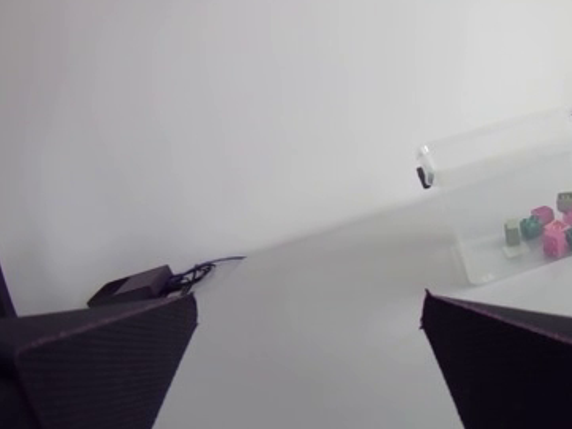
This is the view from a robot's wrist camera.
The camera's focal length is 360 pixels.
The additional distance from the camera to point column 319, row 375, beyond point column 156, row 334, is 13.1 in.
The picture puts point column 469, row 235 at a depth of 16.2 in.
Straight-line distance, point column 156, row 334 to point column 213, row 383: 17.7 in.
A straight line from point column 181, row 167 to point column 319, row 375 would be 24.6 in long.
